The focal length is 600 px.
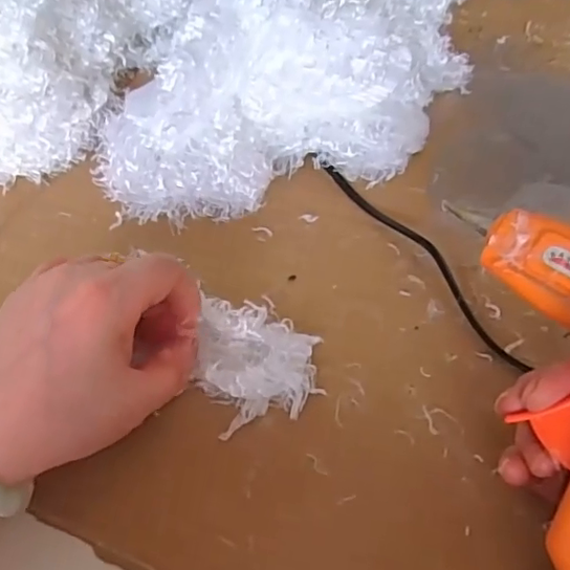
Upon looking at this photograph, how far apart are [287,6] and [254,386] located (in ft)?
0.73

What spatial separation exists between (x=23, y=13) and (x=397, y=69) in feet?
0.73

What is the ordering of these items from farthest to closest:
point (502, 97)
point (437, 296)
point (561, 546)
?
point (502, 97) > point (437, 296) > point (561, 546)

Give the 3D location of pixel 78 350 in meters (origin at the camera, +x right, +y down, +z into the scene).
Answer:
(-0.082, 0.026, 0.232)

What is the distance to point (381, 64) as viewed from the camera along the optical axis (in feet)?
1.10

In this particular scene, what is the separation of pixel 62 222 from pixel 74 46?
12.5cm

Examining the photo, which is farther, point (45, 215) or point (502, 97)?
point (502, 97)

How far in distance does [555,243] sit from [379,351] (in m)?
0.10

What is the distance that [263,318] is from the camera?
0.995ft

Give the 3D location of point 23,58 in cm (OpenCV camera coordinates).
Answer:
(-15.9, -13.8, 35.3)

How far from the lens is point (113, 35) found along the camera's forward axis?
1.325 feet

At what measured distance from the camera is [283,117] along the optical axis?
36.3cm

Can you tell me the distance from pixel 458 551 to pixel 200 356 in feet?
0.47

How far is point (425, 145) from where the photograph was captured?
0.38 m

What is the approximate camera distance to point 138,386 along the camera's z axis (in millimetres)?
248

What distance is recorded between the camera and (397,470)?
0.27 meters

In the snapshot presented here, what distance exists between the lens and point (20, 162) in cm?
37.3

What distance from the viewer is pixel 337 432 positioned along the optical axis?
27.9 centimetres

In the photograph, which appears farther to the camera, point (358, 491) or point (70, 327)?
point (358, 491)

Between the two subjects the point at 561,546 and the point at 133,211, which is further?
the point at 133,211

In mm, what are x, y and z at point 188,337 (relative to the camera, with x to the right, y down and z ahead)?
(-47, 26, 287)

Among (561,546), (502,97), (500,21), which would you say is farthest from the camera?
(500,21)

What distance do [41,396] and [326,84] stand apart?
9.04 inches
